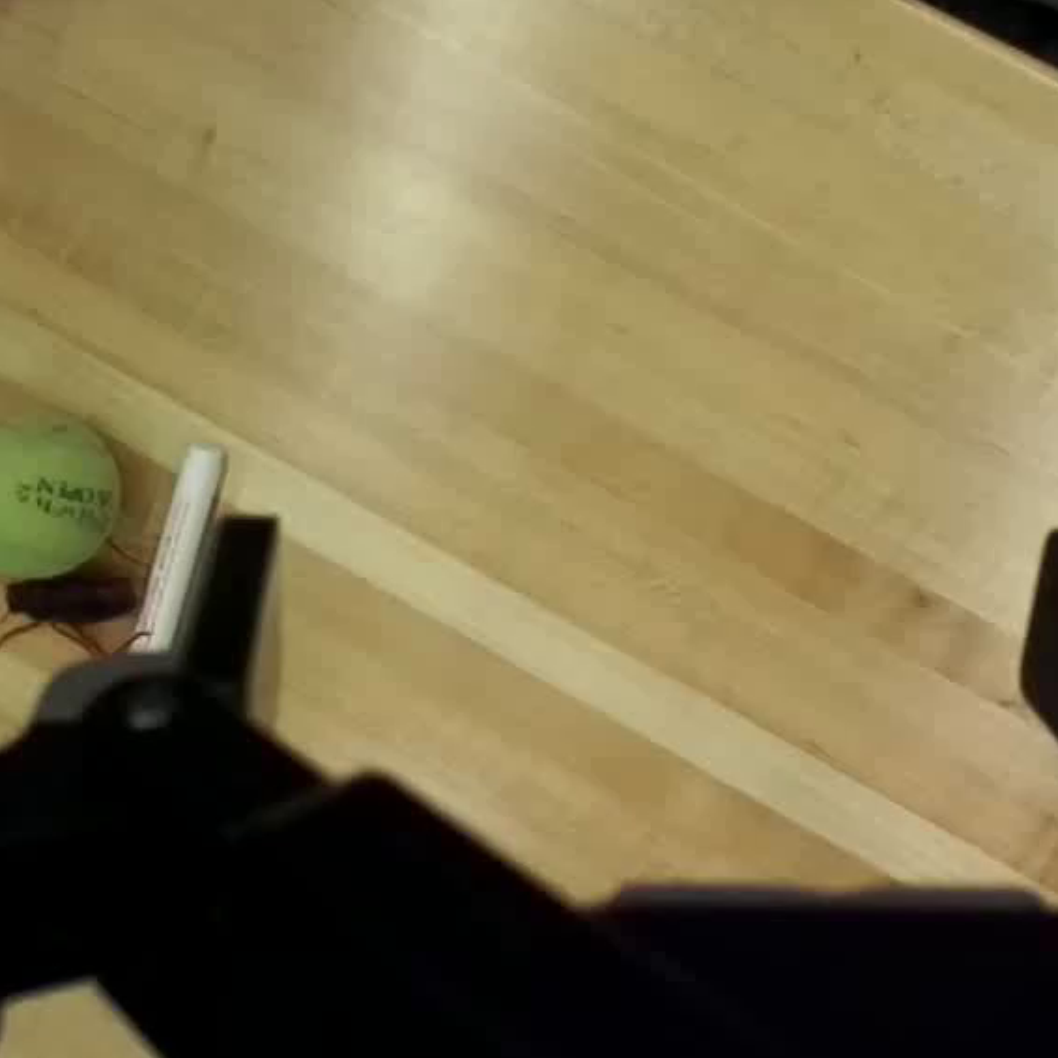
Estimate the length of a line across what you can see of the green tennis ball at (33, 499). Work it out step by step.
True size ≈ 5.7 cm
Opposite edges: (23, 425), (44, 576)
Size in pixels = sqrt((44 - 23)^2 + (576 - 425)^2) = 152 px
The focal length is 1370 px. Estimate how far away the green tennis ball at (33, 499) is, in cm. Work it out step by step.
Depth = focal length * true size / size in pixels = 1370 * 5.7 / 152 = 51.4 cm
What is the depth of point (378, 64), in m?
0.51
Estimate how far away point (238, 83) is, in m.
0.52
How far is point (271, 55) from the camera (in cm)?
52.0
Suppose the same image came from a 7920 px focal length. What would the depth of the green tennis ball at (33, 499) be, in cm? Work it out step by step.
Depth = focal length * true size / size in pixels = 7920 * 5.7 / 152 = 297.0 cm
